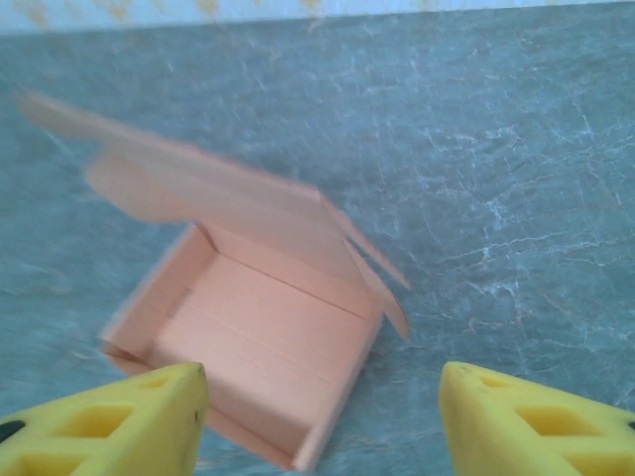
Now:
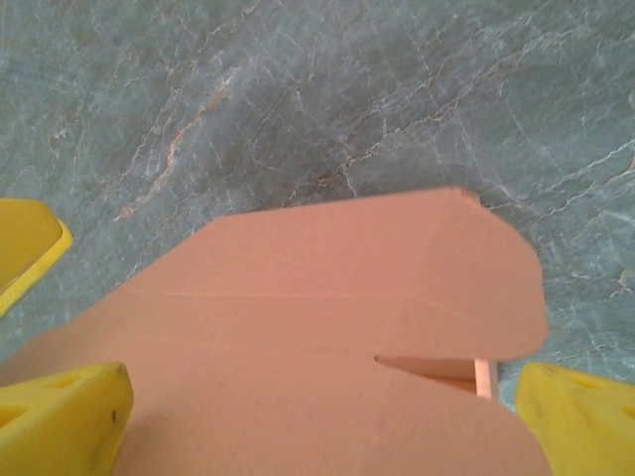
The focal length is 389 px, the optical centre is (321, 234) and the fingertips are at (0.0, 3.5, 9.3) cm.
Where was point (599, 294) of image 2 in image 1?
[456, 329]
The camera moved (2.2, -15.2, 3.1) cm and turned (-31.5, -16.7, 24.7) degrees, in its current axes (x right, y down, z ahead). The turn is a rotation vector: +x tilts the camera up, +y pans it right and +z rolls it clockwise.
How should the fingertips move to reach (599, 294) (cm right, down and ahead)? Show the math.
Same point in image 1: (456, 329)
Lens distortion: small
Without the rotation = (456, 329) rotated by (31.5, 16.7, -24.7) degrees = (600, -2)
Shift in y = -2 − 294 = -296 px
Pixels from centre = -2 − 234 = -236 px
Depth = (focal length × move down − pixels from centre × move ahead) / shift = (389 × (-15.2) − (-236) × 3.1) / (-296) = (-5912.8 − (-731.6)) / (-296) = -5181.2 / (-296) = 17.5 cm
Right of the camera ≈ 12.7 cm
Down from the camera ≈ 2.7 cm
Offset = (right, down, depth) − fingertips = (12.7, 2.7, 17.5) − (0.0, 3.5, 9.3) = (12.7, -0.8, 8.2) cm
Would closing now pinch that exact spot? no
